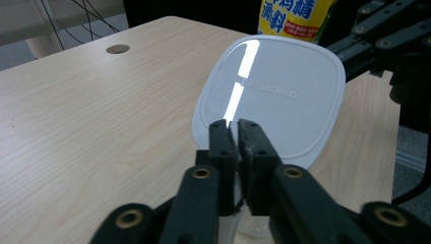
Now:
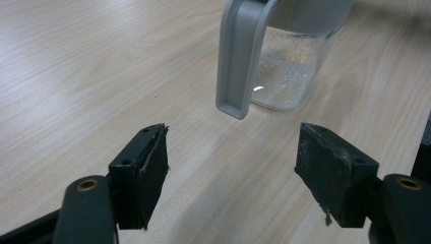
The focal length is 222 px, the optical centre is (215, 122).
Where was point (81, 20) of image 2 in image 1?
[67, 128]
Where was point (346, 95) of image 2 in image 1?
hidden
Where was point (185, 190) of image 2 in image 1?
out of view
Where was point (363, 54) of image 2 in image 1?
[327, 158]
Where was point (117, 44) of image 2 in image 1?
[102, 158]
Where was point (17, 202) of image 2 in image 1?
out of view
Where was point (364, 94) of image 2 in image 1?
hidden
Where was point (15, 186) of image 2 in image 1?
out of view
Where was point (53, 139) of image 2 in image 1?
out of view
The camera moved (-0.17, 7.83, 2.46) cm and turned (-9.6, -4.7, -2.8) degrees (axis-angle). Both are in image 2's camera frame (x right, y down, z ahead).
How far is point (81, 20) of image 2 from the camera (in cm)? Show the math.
Match in image 1: (67, 128)
Lens distortion: small
Corrected for the turn = (67, 128) rotated by (9.6, 4.7, 2.8) degrees = (91, 85)
Parallax in y = 85 − 20 = 65 px
Pixels from centre = 85 − 122 = -37 px
Depth = (focal length × move down − pixels from centre × move ahead) / parallax = (222 × 7.83 − (-37) × 2.46) / 65 = (1738.26 − (-91.02)) / 65 = 1829.28 / 65 = 28.1 cm
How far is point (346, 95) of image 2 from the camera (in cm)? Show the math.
Match in image 1: hidden, so can't triangulate
Depth ≈ 19.2 cm
